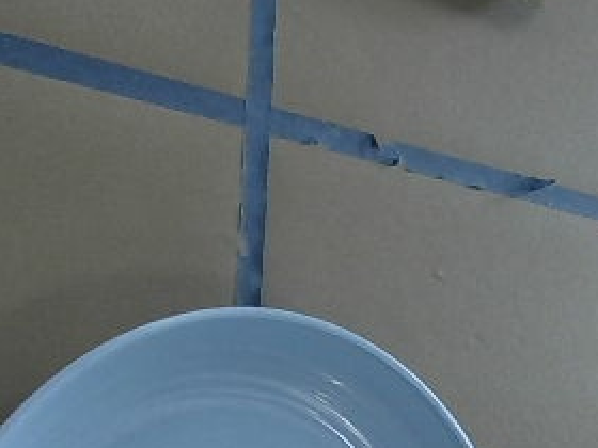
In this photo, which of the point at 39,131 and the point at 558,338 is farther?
the point at 558,338

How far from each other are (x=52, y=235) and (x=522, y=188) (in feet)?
0.65

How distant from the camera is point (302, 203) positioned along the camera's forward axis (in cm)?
33.7

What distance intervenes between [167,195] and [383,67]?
10.5 cm

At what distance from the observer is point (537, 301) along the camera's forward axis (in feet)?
1.29

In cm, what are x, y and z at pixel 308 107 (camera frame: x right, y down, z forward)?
(0.3, -4.0, 34.6)

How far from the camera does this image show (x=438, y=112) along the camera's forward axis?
0.38 meters

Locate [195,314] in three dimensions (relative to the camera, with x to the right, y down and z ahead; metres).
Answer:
(-0.029, 0.026, 0.278)

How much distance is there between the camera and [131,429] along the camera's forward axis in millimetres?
279

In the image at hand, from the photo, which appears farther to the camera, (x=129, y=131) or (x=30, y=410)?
(x=129, y=131)

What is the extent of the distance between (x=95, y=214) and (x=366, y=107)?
4.54 inches

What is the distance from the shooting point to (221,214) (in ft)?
1.04

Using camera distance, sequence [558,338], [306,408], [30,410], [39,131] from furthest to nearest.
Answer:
[558,338], [306,408], [39,131], [30,410]

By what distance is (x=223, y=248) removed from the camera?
0.32 meters

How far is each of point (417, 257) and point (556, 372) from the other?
79mm

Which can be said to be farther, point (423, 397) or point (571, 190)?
point (571, 190)

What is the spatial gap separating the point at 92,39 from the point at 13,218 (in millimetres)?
63

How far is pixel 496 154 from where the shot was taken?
1.294 ft

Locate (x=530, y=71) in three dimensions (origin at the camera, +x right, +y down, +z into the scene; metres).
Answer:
(0.093, -0.061, 0.415)

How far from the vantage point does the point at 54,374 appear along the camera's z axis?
276 mm

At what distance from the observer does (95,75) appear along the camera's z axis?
0.30 m

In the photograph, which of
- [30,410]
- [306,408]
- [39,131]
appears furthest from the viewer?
[306,408]
